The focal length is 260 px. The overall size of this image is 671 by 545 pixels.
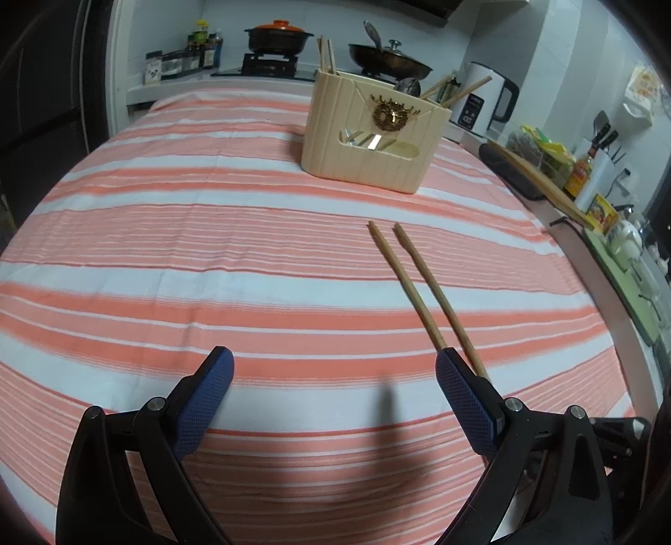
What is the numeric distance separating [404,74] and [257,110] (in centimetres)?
57.6

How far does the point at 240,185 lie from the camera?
0.247 metres

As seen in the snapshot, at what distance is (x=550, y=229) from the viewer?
369 mm

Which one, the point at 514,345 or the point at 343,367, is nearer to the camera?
the point at 343,367

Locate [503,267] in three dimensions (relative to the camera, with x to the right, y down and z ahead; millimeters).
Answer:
(203, -12, 261)

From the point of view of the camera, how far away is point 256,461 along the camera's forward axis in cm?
10.0

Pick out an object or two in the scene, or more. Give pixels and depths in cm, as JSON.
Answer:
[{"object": "cloth-covered table", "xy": [168, 235], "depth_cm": 18.2}, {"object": "beige utensil holder", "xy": [373, 134], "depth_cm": 25.3}]

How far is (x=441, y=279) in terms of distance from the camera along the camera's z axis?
21.8 centimetres

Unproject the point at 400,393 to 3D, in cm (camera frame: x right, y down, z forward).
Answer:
(4.1, 7.0, 14.2)

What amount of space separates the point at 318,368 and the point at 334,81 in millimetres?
258

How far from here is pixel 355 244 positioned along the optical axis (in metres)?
0.224

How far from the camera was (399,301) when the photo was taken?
0.190 m

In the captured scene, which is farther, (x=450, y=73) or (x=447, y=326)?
(x=450, y=73)

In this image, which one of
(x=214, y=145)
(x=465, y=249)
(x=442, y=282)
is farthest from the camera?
(x=214, y=145)

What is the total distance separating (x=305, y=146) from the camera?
0.280 meters

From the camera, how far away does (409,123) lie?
24.2 centimetres

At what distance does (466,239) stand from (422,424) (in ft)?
0.737

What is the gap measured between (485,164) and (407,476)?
0.696 m
